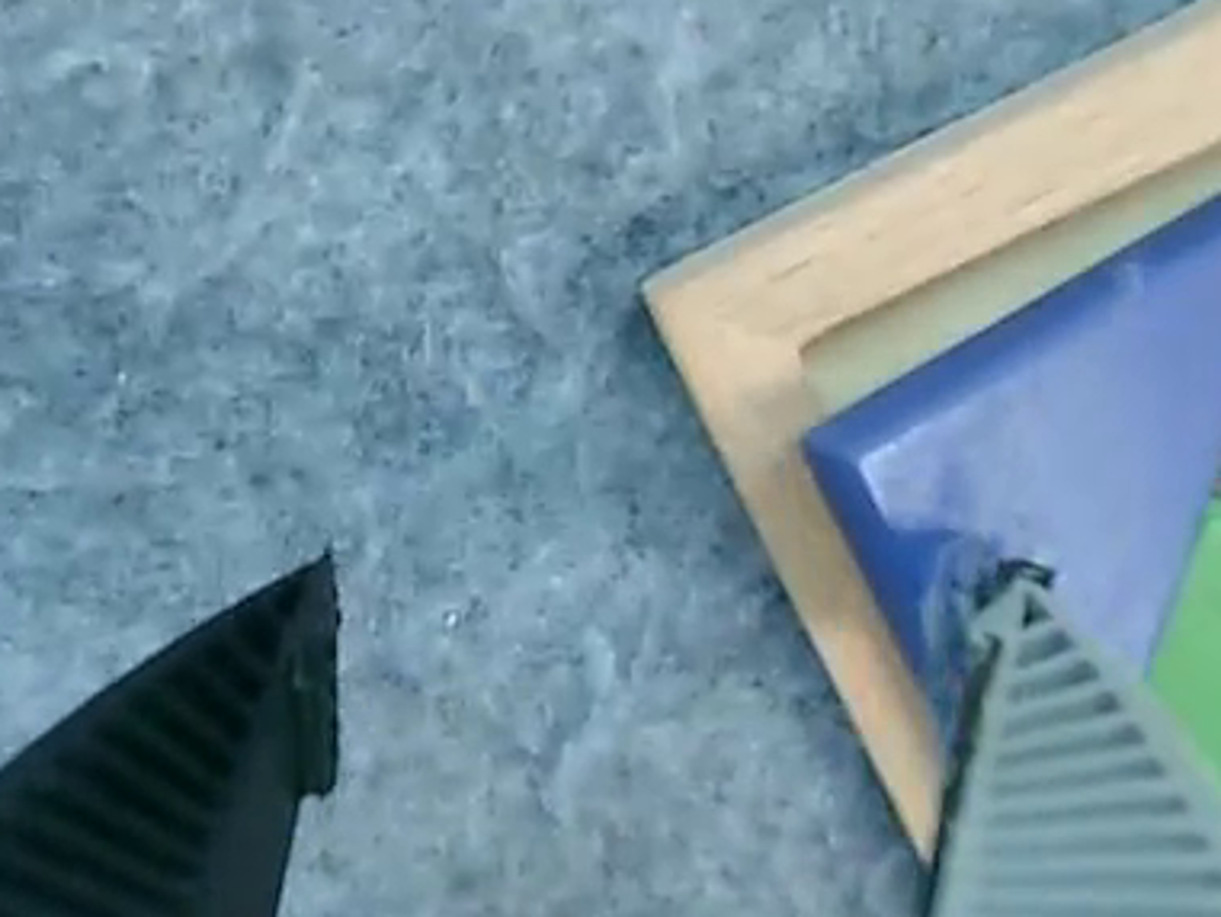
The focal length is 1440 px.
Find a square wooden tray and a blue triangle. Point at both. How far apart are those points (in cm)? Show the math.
Square wooden tray: pixel (1055, 174), depth ≈ 12.0 cm
Blue triangle: pixel (1062, 437), depth ≈ 12.1 cm
Offset across the image ≈ 2.2 cm
Depth offset = 12.1 − 12.0 = 0.1 cm
Straight-line distance = √(offset across the image² + depth offset²) = √(2.2² + 0.1²) = 2.2 cm
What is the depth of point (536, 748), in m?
0.142
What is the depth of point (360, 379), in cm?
13.3
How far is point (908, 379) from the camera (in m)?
0.123
